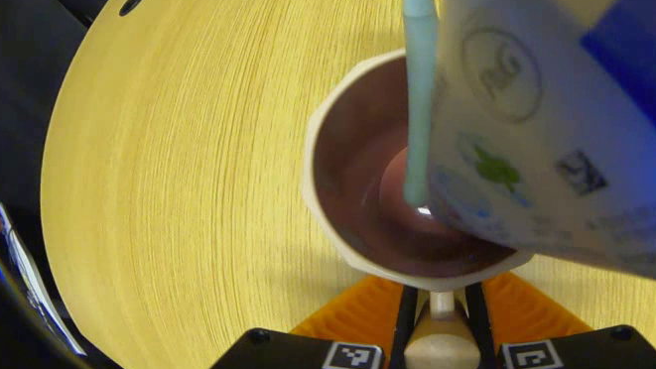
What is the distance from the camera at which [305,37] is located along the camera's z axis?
203mm

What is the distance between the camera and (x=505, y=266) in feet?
0.24

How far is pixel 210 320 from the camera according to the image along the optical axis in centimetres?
19.9

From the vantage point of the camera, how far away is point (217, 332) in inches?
7.74

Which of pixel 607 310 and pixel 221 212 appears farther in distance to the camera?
pixel 221 212

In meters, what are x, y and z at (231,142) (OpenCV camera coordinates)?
(-0.067, -0.029, 0.208)

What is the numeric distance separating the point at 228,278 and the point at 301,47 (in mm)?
181

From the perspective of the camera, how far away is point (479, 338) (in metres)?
0.07

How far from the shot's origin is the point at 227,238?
19.9 cm

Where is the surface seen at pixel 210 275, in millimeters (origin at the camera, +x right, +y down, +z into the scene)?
(-85, 71, 202)

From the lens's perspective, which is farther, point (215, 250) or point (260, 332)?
point (215, 250)

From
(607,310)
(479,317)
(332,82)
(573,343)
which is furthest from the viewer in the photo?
(332,82)

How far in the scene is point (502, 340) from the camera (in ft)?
0.23

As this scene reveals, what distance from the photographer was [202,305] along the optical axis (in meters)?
0.20

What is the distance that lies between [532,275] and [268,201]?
0.505 ft

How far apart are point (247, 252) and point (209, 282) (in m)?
0.05

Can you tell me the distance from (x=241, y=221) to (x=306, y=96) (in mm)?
97
